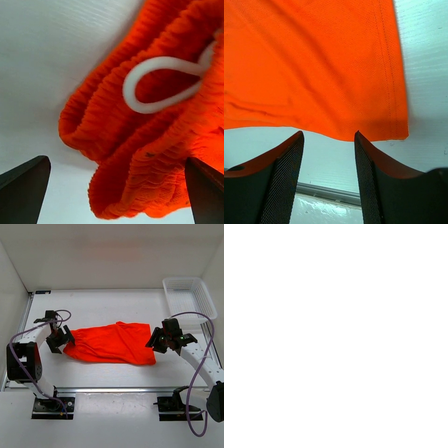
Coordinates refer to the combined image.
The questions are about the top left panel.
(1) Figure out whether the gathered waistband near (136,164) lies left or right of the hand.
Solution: Right
